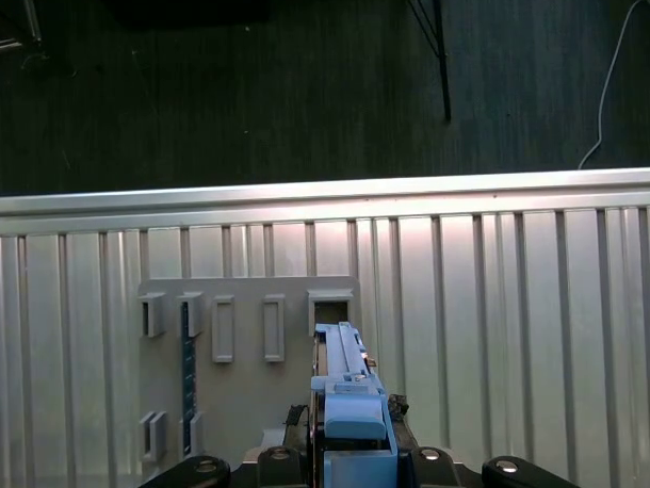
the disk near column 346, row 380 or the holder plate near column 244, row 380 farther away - the holder plate
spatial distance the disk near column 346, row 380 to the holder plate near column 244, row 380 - 26 cm
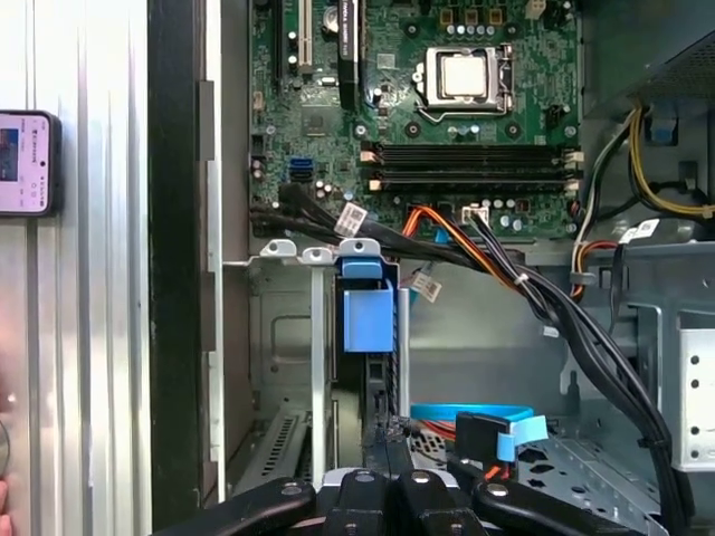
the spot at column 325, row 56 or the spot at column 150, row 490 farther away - the spot at column 325, row 56
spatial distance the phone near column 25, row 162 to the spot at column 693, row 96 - 48 cm
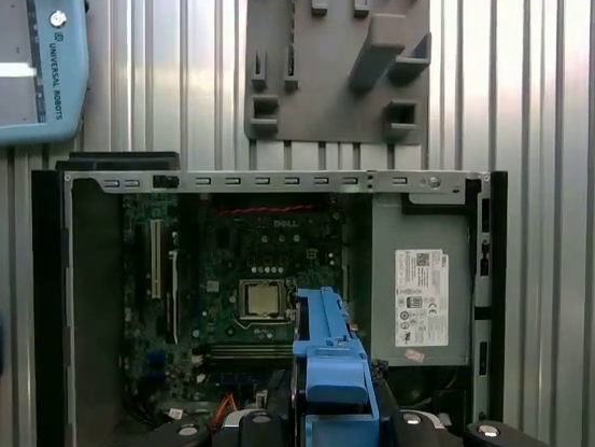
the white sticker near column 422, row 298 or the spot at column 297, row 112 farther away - the spot at column 297, row 112
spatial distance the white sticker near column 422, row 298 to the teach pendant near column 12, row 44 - 49 cm
